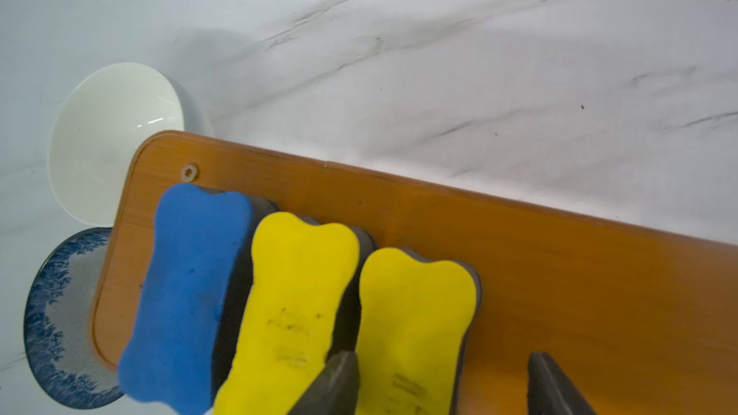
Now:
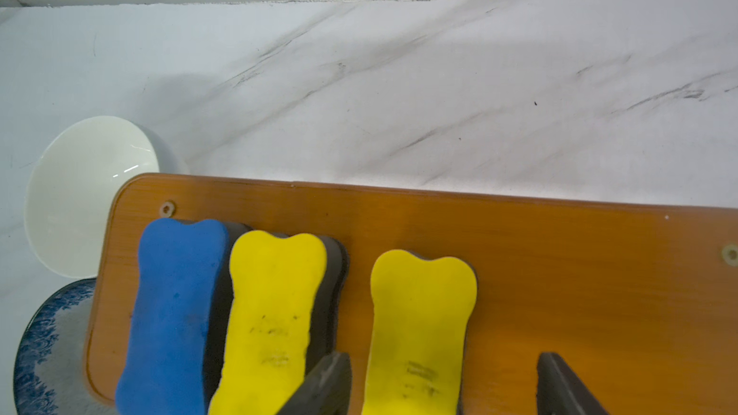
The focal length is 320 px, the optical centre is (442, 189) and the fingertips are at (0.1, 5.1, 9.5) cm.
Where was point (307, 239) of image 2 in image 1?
[340, 230]
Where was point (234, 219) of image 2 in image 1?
[259, 194]
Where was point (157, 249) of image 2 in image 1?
[176, 216]
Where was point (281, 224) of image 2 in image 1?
[309, 207]
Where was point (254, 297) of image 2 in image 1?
[275, 286]
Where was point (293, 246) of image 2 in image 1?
[323, 236]
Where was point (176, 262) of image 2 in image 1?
[195, 234]
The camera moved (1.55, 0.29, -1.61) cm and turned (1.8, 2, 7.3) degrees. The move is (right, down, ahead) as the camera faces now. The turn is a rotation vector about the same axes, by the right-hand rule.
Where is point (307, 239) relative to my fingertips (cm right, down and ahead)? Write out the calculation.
Same point in image 1: (340, 230)
Lens distortion: small
With the camera's turn undone = (340, 230) rotated by (-1.8, -2, -7.3) degrees = (334, 254)
Parallax in x = 334 − 307 = 27 px
Pixels from centre = 334 − 442 = -108 px
Depth = (focal length × move right − pixels from centre × move ahead) ÷ parallax = (320 × 1.55 − (-108) × (-1.61)) ÷ 27 = (496 − 173.88) ÷ 27 = 322.12 ÷ 27 = 11.9 cm
Right of the camera ≈ -5.0 cm
Down from the camera ≈ 1.7 cm
From the fingertips = (right, down, depth) − fingertips = (-5.0, 1.7, 11.9) − (0.1, 5.1, 9.5) = (-5.1, -3.4, 2.4) cm
Between the fingers? no
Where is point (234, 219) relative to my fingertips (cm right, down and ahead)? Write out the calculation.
Same point in image 1: (259, 194)
Lens distortion: small, but non-square pixels can throw off triangulation
Depth ≈ 14.7 cm
Right of the camera = (x − centre x) × depth ÷ focal length = (234 − 442) × 14.7 ÷ 320 = -9.6 cm
Down from the camera = (y − centre y) × depth ÷ focal length = (219 − 189) × 14.7 ÷ 320 = 1.4 cm
From the fingertips = (right, down, depth) − fingertips = (-9.6, 1.4, 14.7) − (0.1, 5.1, 9.5) = (-9.7, -3.7, 5.2) cm
Between the fingers? no
